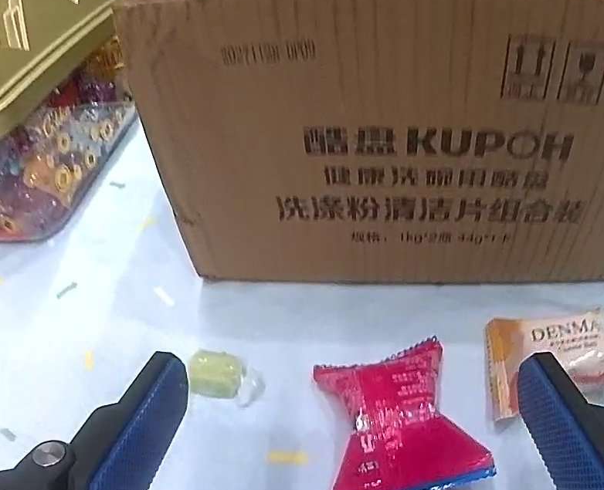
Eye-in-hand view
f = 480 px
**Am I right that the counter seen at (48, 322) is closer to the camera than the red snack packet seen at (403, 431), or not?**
no

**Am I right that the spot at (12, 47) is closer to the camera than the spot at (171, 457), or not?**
no

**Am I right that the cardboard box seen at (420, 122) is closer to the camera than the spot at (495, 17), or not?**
no

